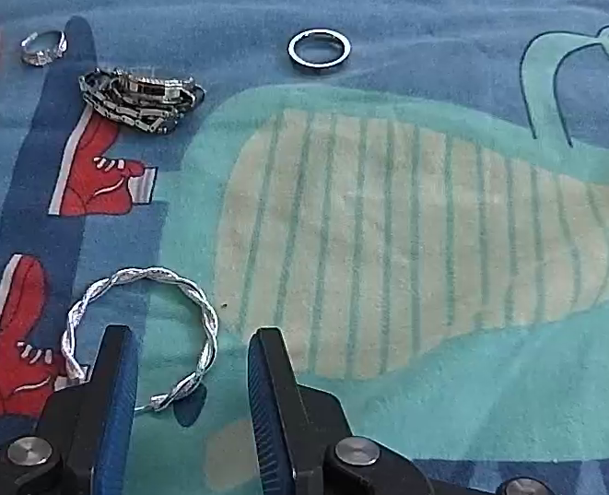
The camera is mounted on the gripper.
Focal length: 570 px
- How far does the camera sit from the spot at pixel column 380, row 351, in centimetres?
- It's roughly 13.7 cm from the lens.
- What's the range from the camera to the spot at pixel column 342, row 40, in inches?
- The depth is 7.5 in.
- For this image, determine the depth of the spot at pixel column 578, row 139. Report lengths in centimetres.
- I'd say 16.7 cm.
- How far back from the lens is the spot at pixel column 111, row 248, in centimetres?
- Depth: 15.1 cm.
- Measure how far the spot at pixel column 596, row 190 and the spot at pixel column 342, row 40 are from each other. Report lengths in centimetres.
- About 10.0 cm.
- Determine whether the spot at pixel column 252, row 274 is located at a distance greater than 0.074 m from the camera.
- Yes.
